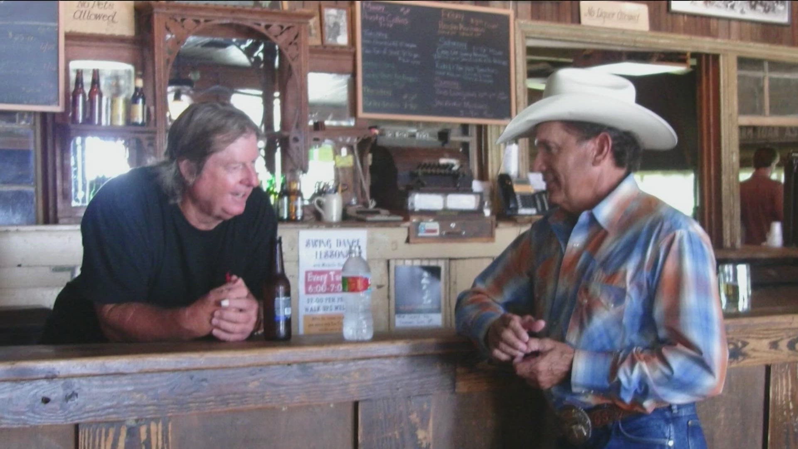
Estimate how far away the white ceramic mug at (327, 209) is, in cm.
423.0
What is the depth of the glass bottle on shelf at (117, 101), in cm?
396.9
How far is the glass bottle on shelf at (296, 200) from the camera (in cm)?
419.1
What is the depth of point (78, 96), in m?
3.916
